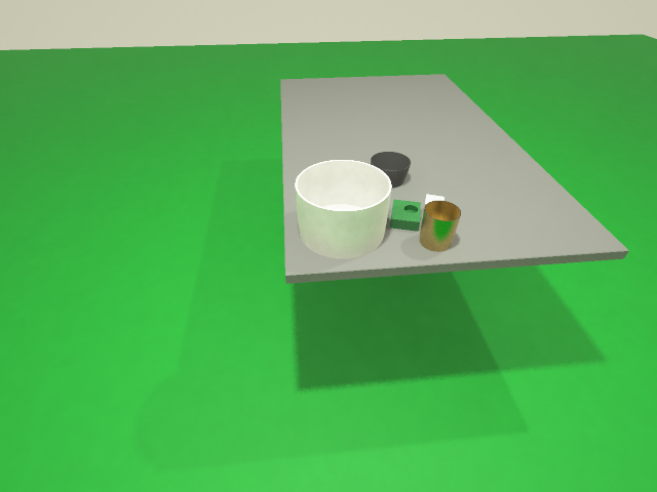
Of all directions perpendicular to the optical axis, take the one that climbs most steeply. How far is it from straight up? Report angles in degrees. about 41 degrees
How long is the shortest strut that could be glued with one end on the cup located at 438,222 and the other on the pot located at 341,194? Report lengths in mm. about 81 mm
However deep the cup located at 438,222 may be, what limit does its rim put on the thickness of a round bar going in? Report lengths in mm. about 78 mm
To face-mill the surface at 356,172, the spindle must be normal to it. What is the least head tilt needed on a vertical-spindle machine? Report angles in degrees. about 90 degrees
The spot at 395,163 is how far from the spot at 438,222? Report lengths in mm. about 377 mm
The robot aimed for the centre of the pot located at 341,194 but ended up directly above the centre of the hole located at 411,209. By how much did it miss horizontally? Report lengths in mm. about 187 mm
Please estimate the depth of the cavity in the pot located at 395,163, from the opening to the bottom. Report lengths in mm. about 56 mm
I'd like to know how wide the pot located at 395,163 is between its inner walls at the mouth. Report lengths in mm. about 115 mm
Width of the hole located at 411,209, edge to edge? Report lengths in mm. about 36 mm
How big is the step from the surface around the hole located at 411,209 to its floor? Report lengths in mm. about 15 mm
